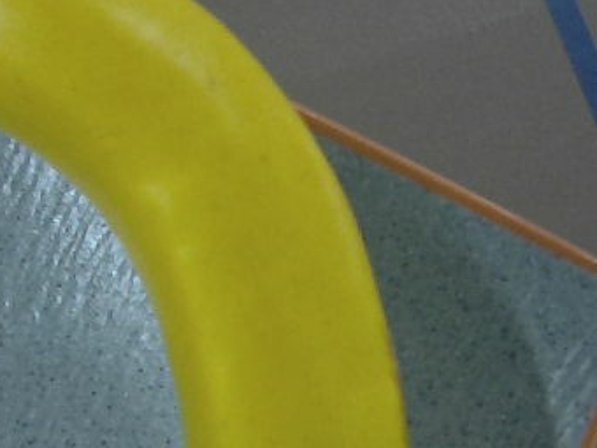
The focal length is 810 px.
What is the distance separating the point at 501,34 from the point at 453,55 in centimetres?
1.8

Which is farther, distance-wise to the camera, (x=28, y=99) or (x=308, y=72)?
(x=308, y=72)

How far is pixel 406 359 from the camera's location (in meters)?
0.195

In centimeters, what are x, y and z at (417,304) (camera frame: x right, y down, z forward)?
(2.8, 1.9, 19.8)

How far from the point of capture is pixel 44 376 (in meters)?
0.183

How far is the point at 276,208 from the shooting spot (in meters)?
0.125

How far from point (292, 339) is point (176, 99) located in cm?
4.1

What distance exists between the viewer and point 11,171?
185 mm

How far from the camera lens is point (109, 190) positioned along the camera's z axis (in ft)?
0.431

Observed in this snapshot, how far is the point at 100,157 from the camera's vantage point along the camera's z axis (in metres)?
0.130

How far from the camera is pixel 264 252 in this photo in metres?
0.123

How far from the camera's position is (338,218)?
0.130 m

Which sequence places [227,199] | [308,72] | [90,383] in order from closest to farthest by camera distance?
[227,199]
[90,383]
[308,72]

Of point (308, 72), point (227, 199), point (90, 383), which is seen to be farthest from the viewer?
point (308, 72)

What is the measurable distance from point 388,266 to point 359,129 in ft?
0.247

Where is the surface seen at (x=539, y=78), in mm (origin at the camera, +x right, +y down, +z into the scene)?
(78, -47, 275)

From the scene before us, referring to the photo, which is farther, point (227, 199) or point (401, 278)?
point (401, 278)

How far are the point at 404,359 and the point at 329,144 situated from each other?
5.4 centimetres

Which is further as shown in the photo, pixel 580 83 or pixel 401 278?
pixel 580 83

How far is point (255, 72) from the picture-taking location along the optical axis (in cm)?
13.4

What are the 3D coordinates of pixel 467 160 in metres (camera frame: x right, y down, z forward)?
(0.054, -0.020, 0.266)

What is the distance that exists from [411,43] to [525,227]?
95mm

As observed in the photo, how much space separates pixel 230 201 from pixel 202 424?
0.116 ft
